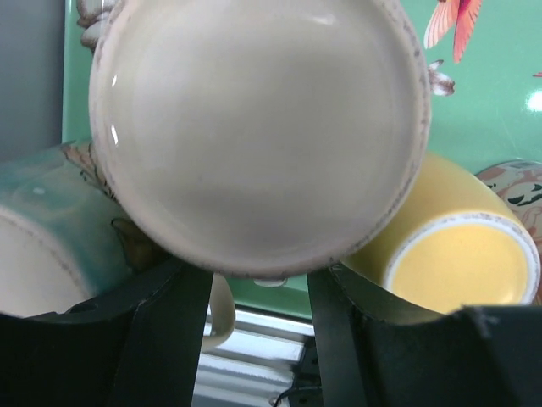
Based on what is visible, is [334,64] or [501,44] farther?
[501,44]

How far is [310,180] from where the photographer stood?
7.8cm

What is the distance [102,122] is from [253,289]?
18.0 cm

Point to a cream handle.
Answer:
(223, 312)

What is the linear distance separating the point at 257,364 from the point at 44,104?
0.752 ft

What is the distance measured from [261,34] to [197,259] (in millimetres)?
53

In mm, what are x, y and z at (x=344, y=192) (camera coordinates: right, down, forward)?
(17, -4, 78)

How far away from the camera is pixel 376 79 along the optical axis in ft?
0.241

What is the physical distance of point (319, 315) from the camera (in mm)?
107

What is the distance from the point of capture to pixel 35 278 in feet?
0.277

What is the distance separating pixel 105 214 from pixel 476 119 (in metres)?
0.208

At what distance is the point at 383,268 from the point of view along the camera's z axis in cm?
11.9

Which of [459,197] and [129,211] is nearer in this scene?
[129,211]

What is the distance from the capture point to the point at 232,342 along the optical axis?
10.09 inches

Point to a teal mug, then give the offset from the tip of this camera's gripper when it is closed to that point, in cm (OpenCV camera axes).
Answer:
(42, 212), offset (-5.2, -1.6, -6.6)

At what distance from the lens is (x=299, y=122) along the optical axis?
0.250ft

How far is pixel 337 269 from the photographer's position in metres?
0.103

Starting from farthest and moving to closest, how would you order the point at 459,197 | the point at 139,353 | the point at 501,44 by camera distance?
the point at 501,44 → the point at 459,197 → the point at 139,353

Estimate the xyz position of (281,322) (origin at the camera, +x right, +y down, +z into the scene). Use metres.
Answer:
(0.009, 0.085, 0.245)
